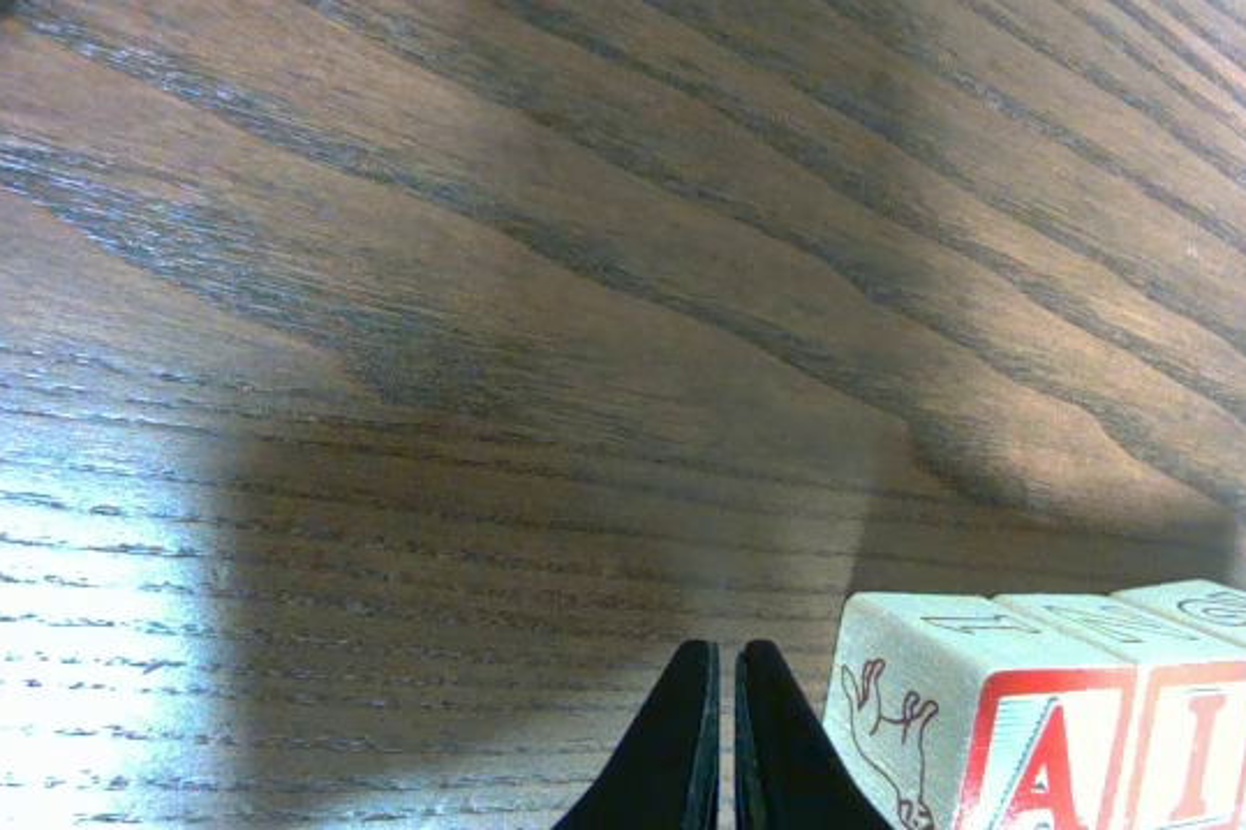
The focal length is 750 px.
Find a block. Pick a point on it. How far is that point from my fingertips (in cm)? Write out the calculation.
Where the fingertips would meet: at (714, 680), depth ≈ 9.5 cm
Block: at (976, 703), depth ≈ 9.0 cm
Forward = object depth - fingertip depth = 9.0 - 9.5 = -0.5 cm
Right of the fingertips ≈ 3.2 cm
Down from the fingertips ≈ 0.1 cm
Straight-line distance = sqrt(forward^2 + right^2 + down^2) = sqrt((-0.5)^2 + 3.2^2 + 0.1^2) = 3.2 cm
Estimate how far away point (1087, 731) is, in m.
0.098
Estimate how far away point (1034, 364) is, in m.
0.129
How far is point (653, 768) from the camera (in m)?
0.062
